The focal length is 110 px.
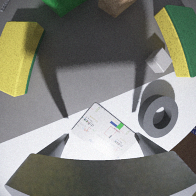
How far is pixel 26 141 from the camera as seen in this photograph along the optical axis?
0.146 m

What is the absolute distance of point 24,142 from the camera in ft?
0.482

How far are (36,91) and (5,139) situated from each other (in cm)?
12.8

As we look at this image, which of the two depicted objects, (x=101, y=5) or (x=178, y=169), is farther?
(x=101, y=5)

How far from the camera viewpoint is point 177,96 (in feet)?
0.467

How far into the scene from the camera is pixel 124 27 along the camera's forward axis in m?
0.123

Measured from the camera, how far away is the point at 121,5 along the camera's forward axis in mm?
93

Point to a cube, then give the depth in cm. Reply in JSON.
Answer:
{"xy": [159, 60], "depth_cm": 11.0}

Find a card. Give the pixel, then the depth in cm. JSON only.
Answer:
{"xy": [104, 132], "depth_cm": 14.5}

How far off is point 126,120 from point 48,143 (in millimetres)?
121

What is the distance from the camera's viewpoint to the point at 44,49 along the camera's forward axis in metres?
0.124

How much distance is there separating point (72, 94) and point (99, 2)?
128mm

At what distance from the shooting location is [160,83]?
13.8cm

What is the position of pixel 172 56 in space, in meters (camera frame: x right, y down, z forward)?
(0.106, -0.060, 0.125)

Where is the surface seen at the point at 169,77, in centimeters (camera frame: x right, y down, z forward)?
(10.5, -3.1, 13.7)

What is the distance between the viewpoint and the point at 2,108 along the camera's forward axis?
0.135 m

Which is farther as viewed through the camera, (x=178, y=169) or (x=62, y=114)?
(x=62, y=114)

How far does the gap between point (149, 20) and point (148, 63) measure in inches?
2.79

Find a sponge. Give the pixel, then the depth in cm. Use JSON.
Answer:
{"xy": [16, 57], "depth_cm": 9.7}

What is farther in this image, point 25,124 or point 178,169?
point 25,124
